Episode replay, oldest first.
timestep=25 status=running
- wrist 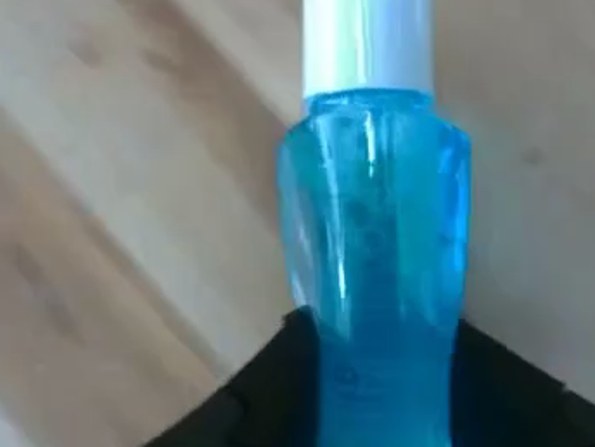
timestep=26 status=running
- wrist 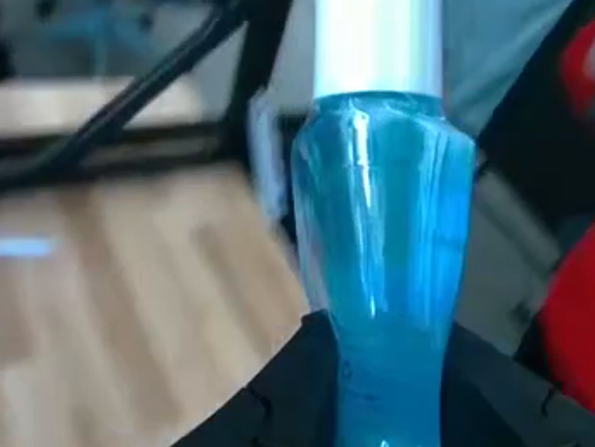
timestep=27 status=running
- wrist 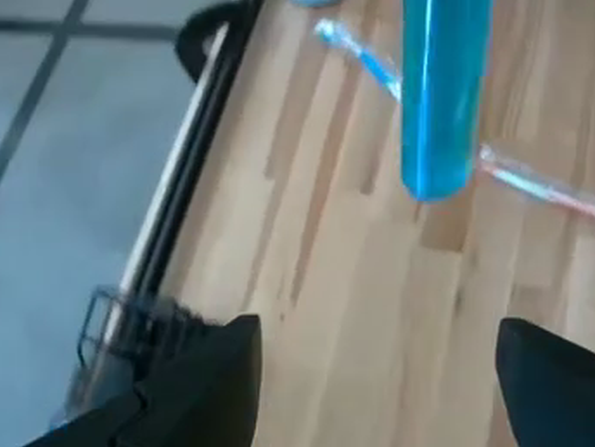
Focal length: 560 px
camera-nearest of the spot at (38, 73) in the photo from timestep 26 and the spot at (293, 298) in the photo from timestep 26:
spot at (293, 298) in the photo from timestep 26
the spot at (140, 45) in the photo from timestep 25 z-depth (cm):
11.2
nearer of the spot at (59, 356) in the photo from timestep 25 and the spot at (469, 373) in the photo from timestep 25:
spot at (469, 373) in the photo from timestep 25
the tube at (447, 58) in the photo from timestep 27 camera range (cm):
13.7
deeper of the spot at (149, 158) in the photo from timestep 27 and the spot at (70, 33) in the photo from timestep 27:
spot at (70, 33) in the photo from timestep 27
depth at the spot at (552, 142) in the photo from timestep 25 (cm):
9.8
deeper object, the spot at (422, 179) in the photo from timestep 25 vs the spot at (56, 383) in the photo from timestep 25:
spot at (56, 383) in the photo from timestep 25
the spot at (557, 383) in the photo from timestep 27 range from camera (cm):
8.0
